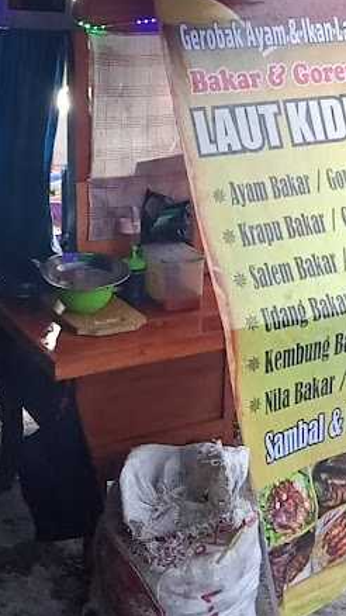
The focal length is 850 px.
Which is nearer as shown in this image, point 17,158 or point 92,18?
point 92,18

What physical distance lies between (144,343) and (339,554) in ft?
3.83

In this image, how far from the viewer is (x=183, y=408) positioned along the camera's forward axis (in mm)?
4014

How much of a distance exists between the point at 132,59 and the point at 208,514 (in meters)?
1.91

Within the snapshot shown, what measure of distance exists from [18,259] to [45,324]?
74 centimetres

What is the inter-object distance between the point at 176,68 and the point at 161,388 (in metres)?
1.59

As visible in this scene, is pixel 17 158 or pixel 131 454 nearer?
pixel 131 454

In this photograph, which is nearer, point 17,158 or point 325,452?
point 325,452

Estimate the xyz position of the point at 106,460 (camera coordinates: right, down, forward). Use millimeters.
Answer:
(-294, 656, 3832)

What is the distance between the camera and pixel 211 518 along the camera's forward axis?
3.24 m

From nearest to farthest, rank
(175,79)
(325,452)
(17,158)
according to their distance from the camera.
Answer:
(175,79) → (325,452) → (17,158)

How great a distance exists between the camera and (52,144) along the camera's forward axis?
388 centimetres

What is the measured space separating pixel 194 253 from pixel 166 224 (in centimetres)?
25

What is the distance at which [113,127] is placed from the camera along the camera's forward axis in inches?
146

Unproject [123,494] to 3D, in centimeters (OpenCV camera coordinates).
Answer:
(-19, 70, 336)

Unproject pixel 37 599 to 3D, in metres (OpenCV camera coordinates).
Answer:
(-0.61, 1.30, 4.03)

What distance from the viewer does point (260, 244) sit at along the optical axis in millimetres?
2969

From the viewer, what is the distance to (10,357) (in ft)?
14.2

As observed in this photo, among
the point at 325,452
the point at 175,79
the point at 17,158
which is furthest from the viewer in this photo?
the point at 17,158

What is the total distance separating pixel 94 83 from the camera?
11.8ft

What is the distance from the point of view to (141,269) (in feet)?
12.4

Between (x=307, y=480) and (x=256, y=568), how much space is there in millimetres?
374

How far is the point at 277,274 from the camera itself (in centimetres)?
301
